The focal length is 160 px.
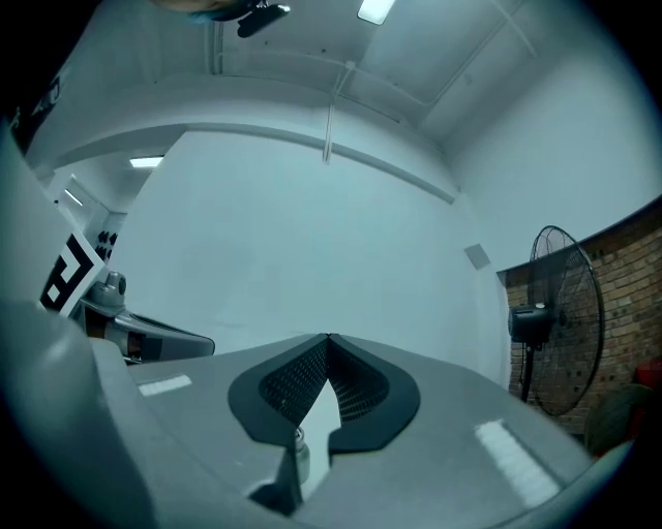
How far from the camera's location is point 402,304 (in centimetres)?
71.5

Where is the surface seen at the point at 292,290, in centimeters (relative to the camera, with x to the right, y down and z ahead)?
(-15.5, 12.2, 58.5)

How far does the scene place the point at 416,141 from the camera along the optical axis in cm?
131.2

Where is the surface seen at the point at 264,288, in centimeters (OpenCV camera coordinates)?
(-25.6, 11.2, 55.6)

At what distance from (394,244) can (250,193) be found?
77.5cm

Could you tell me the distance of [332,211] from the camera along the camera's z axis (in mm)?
760

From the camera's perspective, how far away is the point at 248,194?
0.651 metres

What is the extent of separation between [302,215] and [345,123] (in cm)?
95.4

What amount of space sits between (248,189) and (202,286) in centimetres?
47.9

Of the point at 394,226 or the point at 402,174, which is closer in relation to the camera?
the point at 394,226

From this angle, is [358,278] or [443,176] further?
[443,176]

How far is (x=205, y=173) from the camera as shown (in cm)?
61.2

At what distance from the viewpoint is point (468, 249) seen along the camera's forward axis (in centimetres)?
101.5

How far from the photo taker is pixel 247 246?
58.3 centimetres

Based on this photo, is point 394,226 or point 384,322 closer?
point 384,322

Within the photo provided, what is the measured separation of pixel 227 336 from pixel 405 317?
772 millimetres

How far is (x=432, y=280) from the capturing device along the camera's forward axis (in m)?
0.830
